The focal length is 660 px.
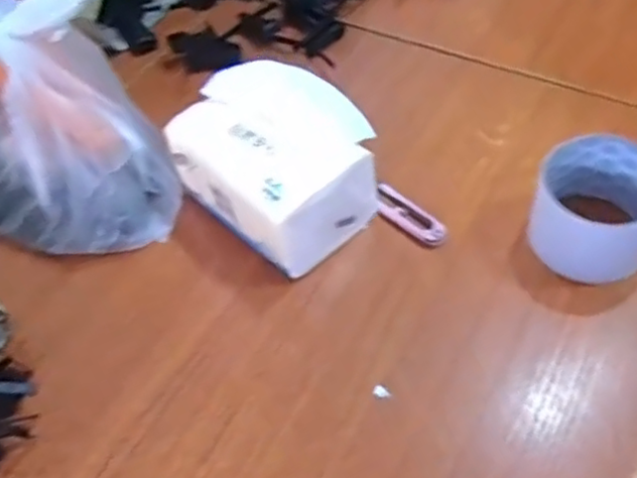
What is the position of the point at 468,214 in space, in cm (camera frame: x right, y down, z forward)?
(11.2, -1.8, 48.7)

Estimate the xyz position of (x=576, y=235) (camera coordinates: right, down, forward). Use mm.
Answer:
(169, -2, 423)

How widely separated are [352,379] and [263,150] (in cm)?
16.1

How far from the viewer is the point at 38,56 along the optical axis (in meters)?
0.443

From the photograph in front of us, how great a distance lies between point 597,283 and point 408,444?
6.59 inches

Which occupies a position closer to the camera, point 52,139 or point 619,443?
point 619,443

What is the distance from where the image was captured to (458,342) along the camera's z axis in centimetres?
43.0

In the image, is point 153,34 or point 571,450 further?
point 153,34

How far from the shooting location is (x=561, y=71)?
599mm

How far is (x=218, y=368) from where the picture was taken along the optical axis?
0.433 metres

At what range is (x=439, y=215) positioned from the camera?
1.606ft

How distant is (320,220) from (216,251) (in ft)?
0.292

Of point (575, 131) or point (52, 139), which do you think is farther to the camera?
point (575, 131)

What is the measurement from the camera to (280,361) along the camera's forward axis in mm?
430

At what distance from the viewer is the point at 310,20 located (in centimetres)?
63.0

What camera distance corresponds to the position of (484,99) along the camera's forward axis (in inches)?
22.15

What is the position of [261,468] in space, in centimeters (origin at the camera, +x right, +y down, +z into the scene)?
(-3.4, 13.7, 39.2)

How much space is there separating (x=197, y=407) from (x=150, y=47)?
38.0cm

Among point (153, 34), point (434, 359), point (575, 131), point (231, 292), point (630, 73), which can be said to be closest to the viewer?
point (434, 359)

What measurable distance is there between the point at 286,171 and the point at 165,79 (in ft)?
0.764

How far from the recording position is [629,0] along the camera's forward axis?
63.4cm

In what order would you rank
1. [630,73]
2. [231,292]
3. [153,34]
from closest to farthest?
[231,292], [630,73], [153,34]

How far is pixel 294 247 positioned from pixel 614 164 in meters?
0.232
